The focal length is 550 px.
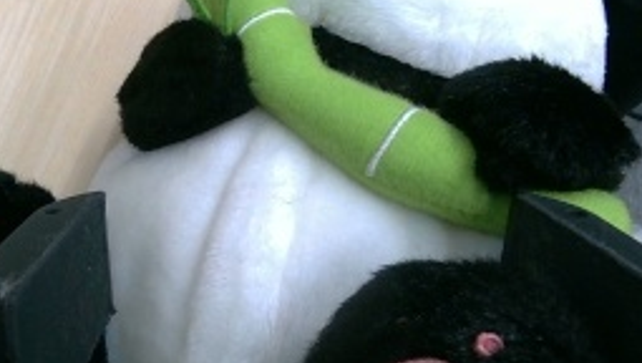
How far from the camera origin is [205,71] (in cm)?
10.1

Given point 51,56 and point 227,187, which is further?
point 51,56

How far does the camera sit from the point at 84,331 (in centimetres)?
7.9

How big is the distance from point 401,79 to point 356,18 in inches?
0.80

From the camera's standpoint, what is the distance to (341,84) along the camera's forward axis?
99 millimetres

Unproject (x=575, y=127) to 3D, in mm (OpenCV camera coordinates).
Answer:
(41, -9, 94)

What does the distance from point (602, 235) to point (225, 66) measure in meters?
0.067

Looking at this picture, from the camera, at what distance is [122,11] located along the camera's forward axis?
239mm

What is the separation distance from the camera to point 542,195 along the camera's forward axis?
8.8 cm

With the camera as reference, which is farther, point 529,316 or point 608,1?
point 608,1

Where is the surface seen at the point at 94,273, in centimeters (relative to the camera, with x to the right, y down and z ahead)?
(-3.7, 1.5, 8.5)

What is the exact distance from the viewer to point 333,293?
0.086m

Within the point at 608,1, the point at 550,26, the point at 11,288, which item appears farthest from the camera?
the point at 608,1

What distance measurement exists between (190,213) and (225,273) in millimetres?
14

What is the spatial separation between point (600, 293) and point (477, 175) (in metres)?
0.027

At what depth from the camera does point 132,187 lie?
0.102 m

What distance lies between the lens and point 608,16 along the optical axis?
35.5 centimetres

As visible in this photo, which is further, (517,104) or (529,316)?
(517,104)

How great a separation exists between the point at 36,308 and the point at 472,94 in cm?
7.5

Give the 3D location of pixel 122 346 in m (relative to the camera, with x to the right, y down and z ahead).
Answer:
(-0.035, 0.029, 0.091)

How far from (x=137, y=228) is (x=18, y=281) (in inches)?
1.35

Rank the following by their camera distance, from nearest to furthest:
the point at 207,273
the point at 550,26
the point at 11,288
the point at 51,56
the point at 11,288, the point at 207,273, the point at 550,26, the point at 51,56

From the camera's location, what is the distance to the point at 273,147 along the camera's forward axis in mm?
97
